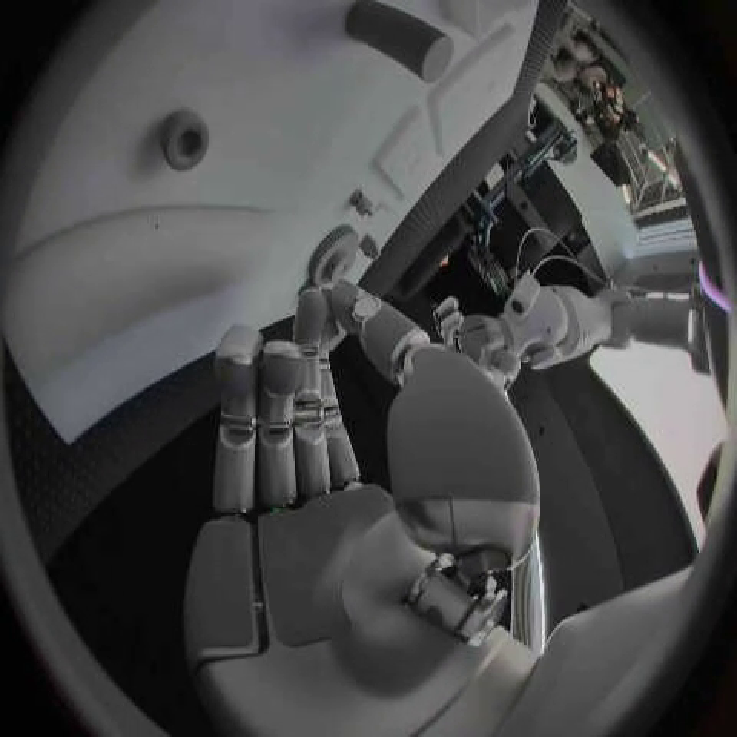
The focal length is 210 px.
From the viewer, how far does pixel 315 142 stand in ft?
0.26

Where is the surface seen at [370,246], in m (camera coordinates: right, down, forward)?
(0.009, -0.117, 0.236)

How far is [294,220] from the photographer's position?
0.13 meters

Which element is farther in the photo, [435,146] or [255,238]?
[435,146]

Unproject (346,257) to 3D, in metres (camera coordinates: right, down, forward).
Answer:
(-0.017, -0.089, 0.198)

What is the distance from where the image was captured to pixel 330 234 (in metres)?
0.18

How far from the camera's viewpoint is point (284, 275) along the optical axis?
0.17 m

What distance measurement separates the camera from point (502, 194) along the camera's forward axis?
781mm

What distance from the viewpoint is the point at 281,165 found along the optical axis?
7.5 centimetres

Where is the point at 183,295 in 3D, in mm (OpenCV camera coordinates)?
(-103, -33, 89)

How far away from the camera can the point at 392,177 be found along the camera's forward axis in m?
0.16

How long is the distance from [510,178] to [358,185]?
108.4cm

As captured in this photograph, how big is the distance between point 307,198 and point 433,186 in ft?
0.86

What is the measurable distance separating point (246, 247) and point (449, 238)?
4.577 feet

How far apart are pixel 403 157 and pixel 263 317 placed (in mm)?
178

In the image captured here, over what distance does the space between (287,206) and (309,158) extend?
26mm

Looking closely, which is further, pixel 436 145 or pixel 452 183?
pixel 452 183

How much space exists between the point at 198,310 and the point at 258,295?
0.06m

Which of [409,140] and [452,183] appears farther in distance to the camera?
[452,183]

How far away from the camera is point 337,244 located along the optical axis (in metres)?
0.18

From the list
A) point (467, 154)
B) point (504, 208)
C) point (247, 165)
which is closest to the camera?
point (247, 165)

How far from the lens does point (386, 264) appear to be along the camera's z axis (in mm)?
445

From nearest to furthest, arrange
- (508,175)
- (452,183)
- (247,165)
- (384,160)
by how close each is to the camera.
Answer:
1. (247,165)
2. (384,160)
3. (452,183)
4. (508,175)
